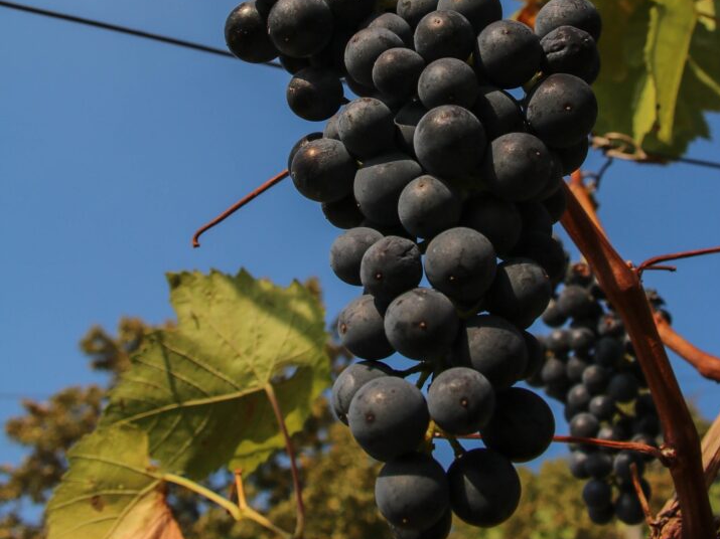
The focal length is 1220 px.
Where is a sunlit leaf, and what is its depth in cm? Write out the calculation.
Location: (225, 371)
Edges: (150, 439), (311, 293)
Apparent span = sqrt((311 - 150)^2 + (439 - 293)^2) = 217 px
Physical span ≈ 7.2 cm
Distance = focal length * physical span / apparent span = 1220 * 7.2 / 217 = 40.5 cm
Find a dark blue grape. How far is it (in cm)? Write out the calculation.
Location: (388, 417)
Edges: (386, 461), (390, 376)
Apparent span = sqrt((390 - 386)^2 + (461 - 376)^2) = 85 px
Physical span ≈ 1.6 cm
Distance = focal length * physical span / apparent span = 1220 * 1.6 / 85 = 23.0 cm
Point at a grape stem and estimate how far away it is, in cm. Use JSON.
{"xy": [661, 386], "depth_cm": 26.3}
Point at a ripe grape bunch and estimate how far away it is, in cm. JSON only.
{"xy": [426, 191], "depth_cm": 24.0}
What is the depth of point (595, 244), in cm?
26.4
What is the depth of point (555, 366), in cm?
44.9
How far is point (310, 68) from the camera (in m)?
0.268
